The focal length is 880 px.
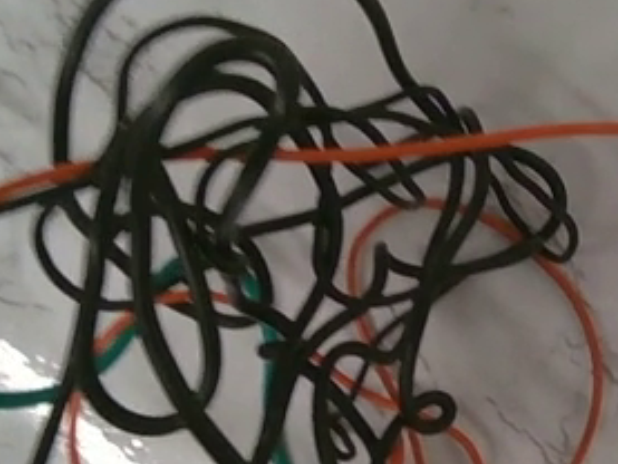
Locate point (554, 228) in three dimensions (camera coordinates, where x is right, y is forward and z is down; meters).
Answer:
(0.048, 0.170, -0.001)

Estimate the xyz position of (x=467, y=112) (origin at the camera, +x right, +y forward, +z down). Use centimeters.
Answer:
(3.2, 17.8, -2.4)

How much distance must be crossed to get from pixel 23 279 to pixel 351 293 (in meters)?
0.073

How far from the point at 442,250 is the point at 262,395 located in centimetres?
4.9

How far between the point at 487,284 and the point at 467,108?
0.036 metres

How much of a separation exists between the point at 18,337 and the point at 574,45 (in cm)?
13.4

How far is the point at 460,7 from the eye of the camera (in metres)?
0.180

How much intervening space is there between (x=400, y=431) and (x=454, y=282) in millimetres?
32

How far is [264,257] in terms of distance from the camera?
0.188m

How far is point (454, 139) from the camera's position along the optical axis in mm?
173

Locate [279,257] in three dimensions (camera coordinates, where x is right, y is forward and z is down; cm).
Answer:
(-0.6, 18.7, 0.6)

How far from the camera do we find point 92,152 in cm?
20.0

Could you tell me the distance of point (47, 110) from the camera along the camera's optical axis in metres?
0.203

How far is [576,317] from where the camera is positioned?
171mm

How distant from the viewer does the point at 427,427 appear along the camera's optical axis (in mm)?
175

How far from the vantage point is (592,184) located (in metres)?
0.171

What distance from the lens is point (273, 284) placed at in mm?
187
